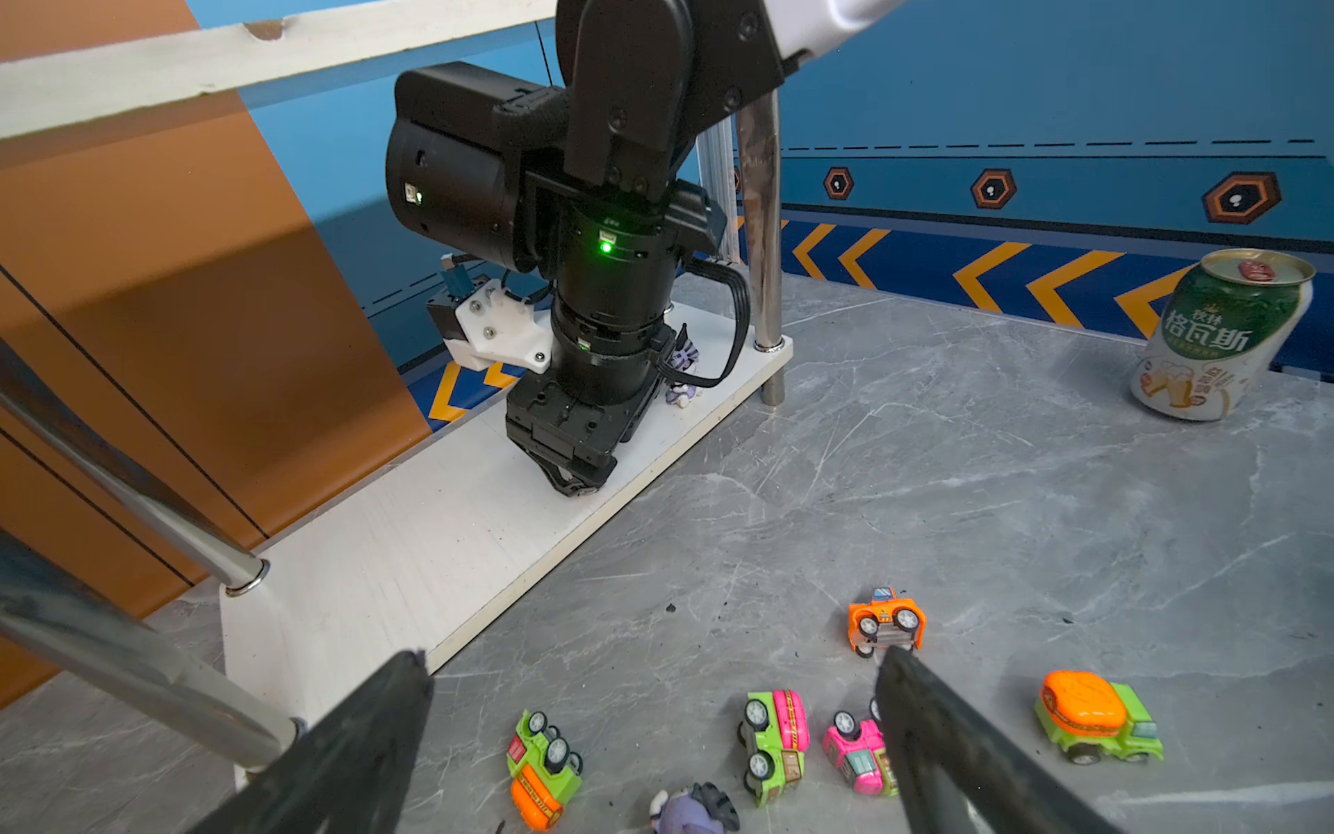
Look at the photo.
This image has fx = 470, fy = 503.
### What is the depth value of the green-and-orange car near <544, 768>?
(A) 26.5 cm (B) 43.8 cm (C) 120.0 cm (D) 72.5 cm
A

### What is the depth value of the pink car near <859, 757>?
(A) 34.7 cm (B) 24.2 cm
B

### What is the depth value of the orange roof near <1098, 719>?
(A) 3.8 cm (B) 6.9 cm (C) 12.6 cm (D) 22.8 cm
D

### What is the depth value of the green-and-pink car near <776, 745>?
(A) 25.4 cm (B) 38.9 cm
A

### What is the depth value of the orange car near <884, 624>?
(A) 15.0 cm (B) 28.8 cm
B

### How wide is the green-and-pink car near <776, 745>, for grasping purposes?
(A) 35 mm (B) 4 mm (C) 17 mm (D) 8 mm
A

